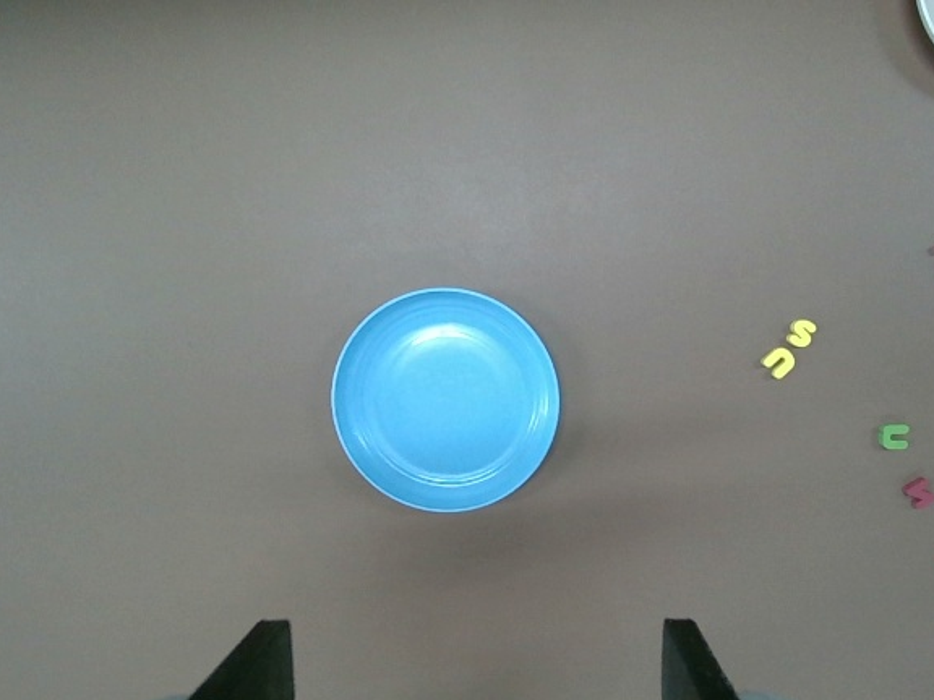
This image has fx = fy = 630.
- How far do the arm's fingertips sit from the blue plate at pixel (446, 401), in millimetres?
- Approximately 406 mm
